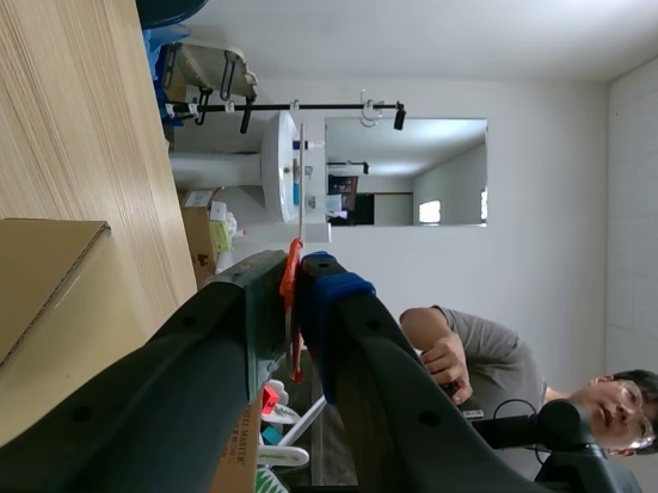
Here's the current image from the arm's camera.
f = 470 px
[request] Out of the point at (306, 394) and the point at (597, 55), which one is the farther away?
[reply] The point at (597, 55)
[request] What's the range from the camera to the point at (260, 18)?
[reply] 1.92 metres
[request] I need the actual distance from the point at (551, 228) to the point at (552, 4), not the on-screen one.
[reply] 1.26 metres
[request] how far the point at (306, 394) from the point at (527, 192)
[reply] 2.07 metres
[request] which is deeper the point at (136, 65) or the point at (527, 192)
[reply] The point at (527, 192)
[request] Does the point at (552, 4) appear closer to the camera than the point at (551, 228) in this picture? Return a boolean.
[reply] True
